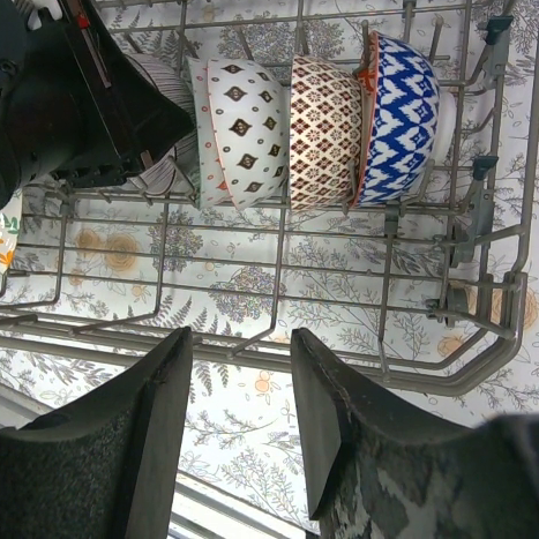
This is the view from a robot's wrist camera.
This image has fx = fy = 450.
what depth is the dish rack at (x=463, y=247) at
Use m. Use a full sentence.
Relative to the camera, the dish rack at (x=463, y=247) sits at a depth of 0.342 metres.
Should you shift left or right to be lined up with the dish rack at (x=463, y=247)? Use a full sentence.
Relative to the end effector, the dish rack at (x=463, y=247) falls on the right.
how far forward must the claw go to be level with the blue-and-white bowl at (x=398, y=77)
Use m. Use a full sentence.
The approach-axis offset between the TCP and the blue-and-white bowl at (x=398, y=77) is 0.169 metres.
